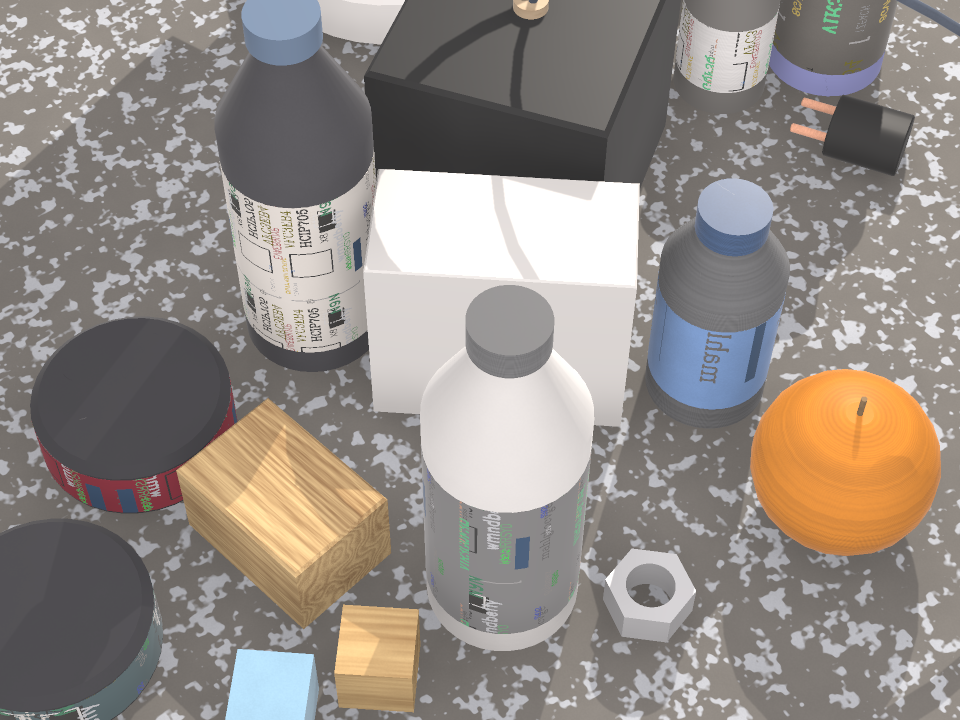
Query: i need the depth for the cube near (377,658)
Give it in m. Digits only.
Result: 0.698
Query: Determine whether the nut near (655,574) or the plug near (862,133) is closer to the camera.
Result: nut
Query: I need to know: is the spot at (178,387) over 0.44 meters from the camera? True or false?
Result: true
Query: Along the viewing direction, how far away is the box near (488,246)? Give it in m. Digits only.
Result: 0.730
